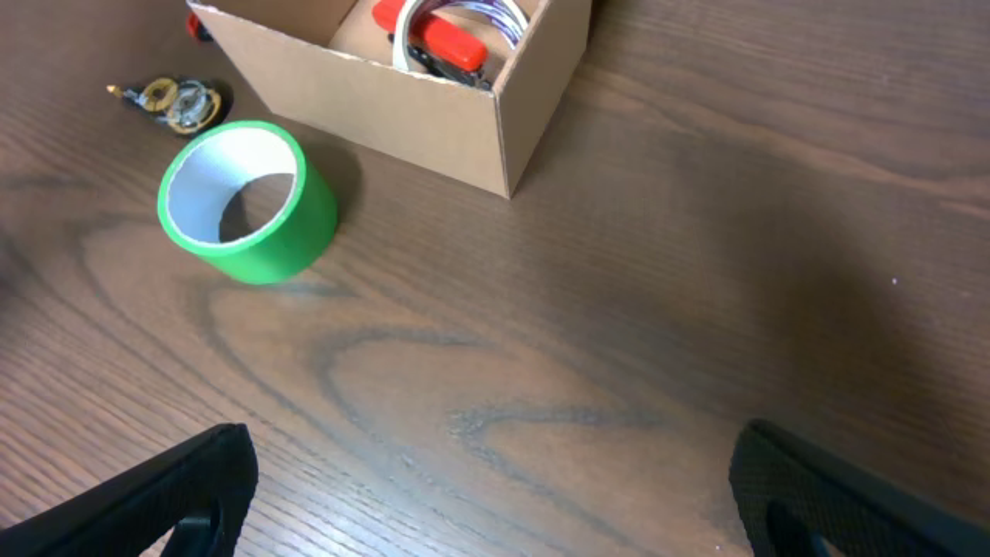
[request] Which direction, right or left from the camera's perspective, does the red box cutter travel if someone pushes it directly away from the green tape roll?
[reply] Right
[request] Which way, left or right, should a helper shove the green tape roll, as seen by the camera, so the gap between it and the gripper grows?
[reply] Left
